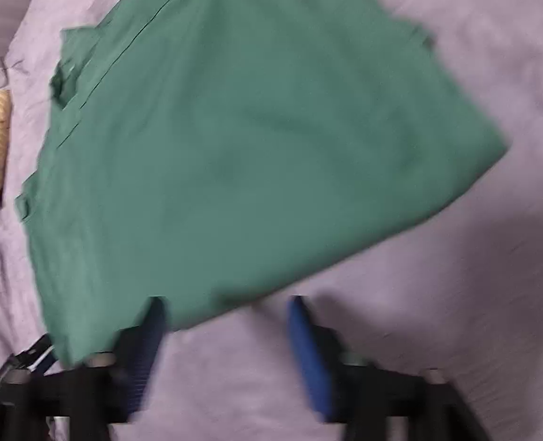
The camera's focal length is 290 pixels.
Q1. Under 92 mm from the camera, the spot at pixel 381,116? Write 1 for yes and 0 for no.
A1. 0

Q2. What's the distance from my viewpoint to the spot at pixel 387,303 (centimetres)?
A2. 11.6 cm

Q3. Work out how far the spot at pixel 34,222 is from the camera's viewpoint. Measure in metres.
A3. 0.336 m

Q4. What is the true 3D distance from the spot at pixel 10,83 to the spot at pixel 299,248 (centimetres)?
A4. 90.1 cm

